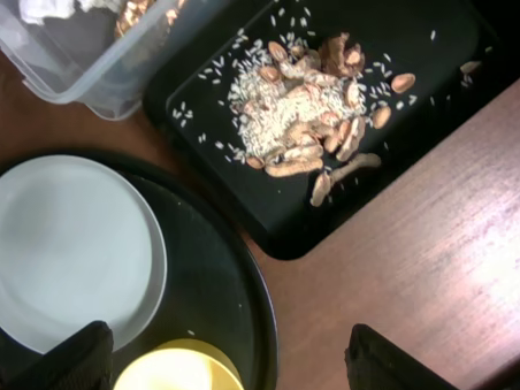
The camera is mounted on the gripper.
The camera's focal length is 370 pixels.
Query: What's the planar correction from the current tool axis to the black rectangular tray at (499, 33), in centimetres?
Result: 21.9 right, 7.4 up
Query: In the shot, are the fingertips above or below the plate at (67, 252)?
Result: below
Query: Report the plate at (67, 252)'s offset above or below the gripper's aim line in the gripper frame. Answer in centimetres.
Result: 11.4 down
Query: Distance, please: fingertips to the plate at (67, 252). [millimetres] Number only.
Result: 297
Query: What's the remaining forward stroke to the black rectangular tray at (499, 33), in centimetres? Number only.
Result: 26.0
